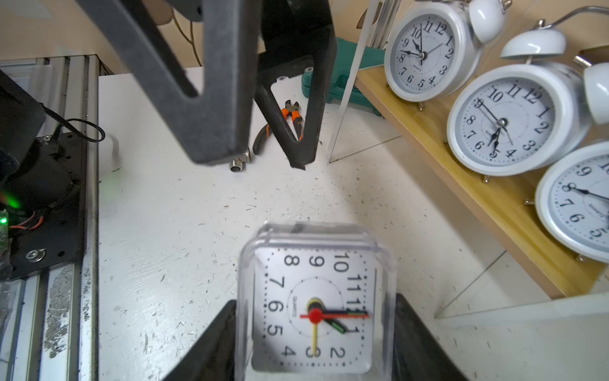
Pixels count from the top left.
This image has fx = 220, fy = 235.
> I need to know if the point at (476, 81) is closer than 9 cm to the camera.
Nope
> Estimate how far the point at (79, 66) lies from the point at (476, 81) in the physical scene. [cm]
Straight line: 64.3 cm.
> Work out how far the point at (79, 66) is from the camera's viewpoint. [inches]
The depth is 16.9 in.
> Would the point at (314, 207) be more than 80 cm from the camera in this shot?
Nope
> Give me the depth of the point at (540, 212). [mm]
The camera is 172 mm from the point at (540, 212).
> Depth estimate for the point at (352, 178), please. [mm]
About 392 mm from the camera.
